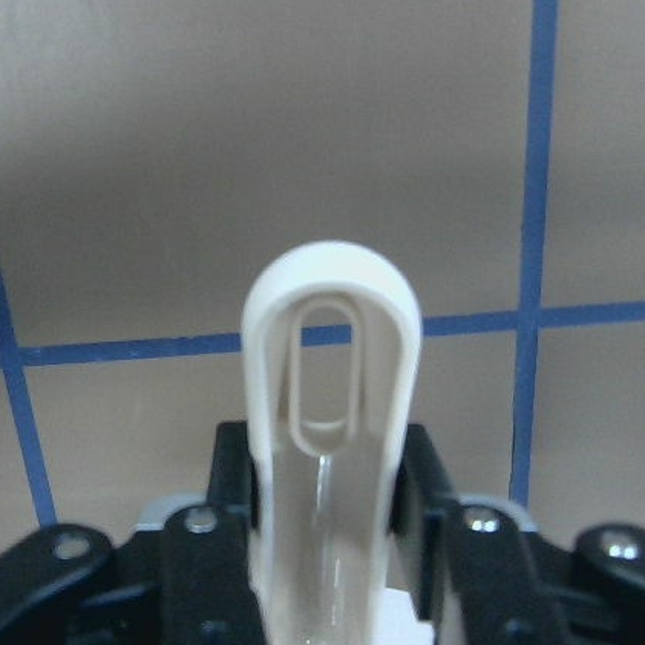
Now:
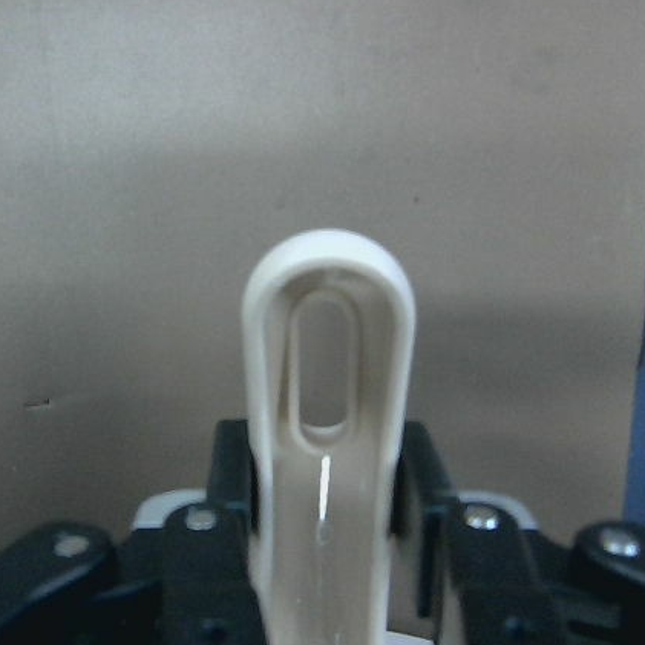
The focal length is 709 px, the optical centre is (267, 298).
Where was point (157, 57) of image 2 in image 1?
out of view
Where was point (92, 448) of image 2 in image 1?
out of view
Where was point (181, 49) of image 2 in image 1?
out of view
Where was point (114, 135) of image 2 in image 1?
out of view
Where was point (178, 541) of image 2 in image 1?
on the gripper
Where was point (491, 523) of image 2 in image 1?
on the gripper
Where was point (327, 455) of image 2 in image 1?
moved
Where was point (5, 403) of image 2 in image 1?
out of view
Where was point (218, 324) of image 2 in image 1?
out of view
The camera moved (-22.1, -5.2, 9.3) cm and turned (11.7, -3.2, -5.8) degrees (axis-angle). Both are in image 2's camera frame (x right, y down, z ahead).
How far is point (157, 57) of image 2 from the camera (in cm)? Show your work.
Match in image 1: out of view, so can't triangulate
Depth ~ 22.1 cm
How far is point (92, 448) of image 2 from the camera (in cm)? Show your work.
Match in image 1: out of view, so can't triangulate
Depth ~ 23.6 cm
